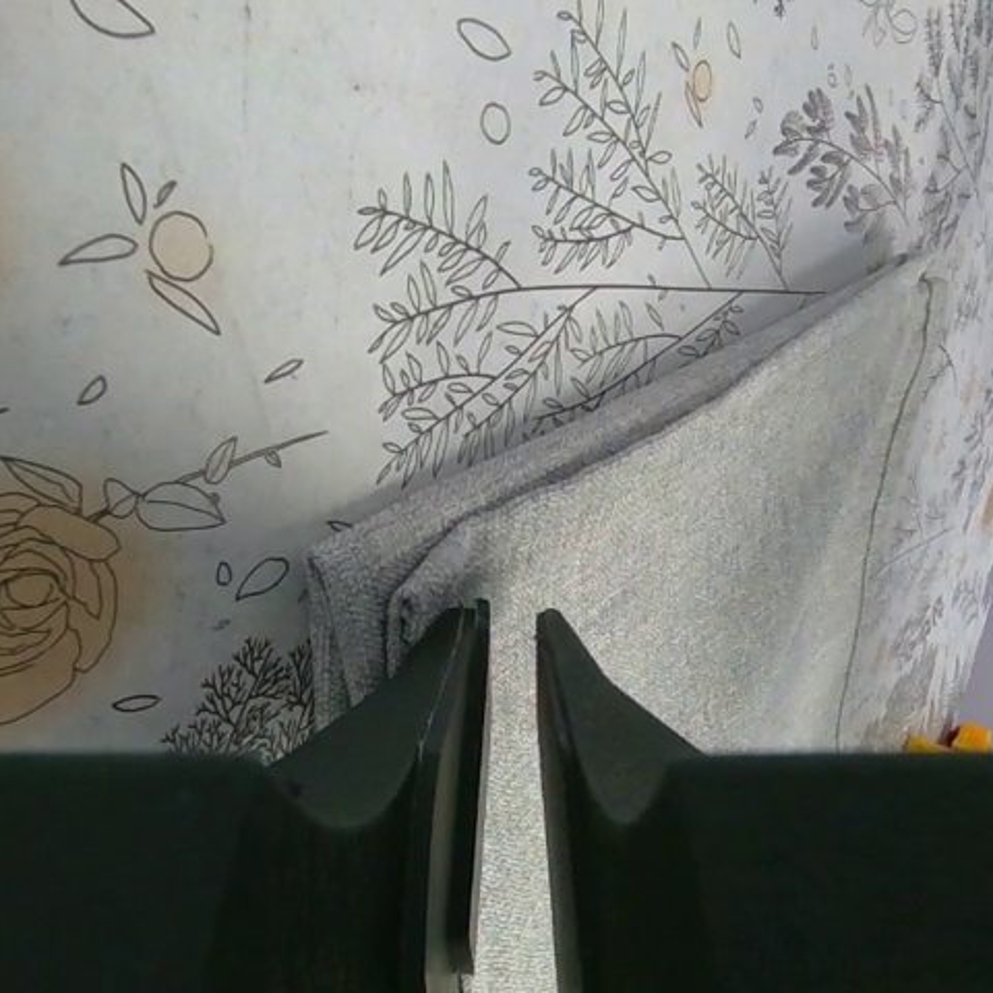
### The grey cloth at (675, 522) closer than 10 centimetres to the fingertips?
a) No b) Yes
b)

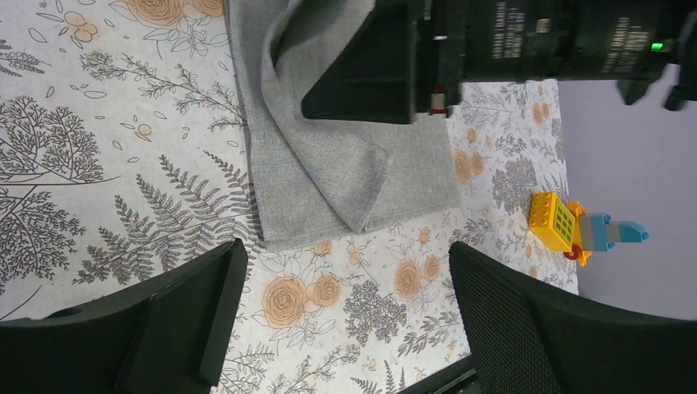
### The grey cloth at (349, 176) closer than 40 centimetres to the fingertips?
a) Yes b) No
a)

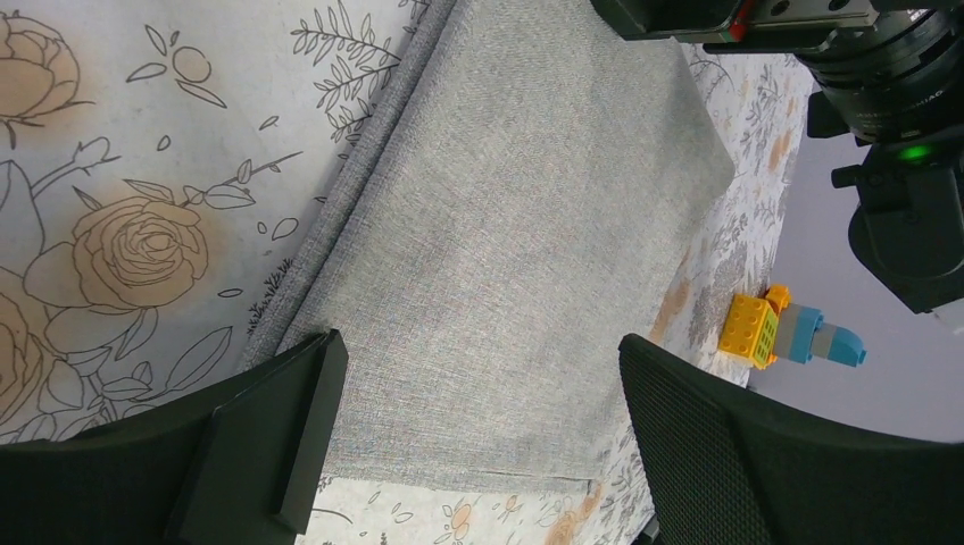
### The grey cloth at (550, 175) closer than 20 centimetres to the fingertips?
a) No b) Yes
b)

